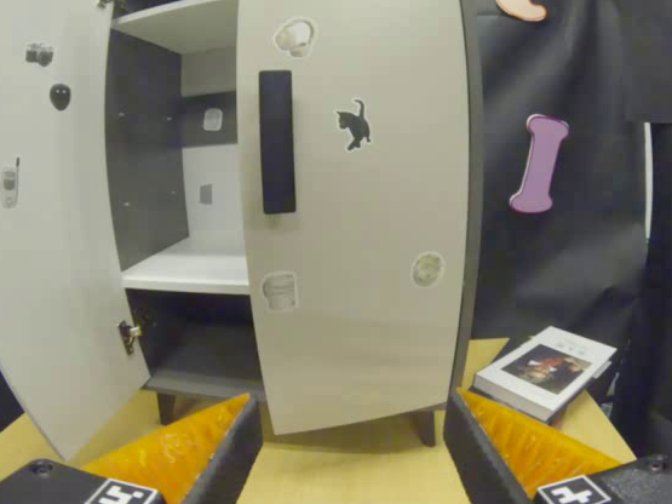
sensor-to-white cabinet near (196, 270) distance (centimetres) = 54.4
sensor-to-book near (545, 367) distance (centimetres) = 57.1
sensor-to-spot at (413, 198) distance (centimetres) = 40.4
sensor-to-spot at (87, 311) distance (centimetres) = 43.6
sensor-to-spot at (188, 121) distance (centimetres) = 69.1
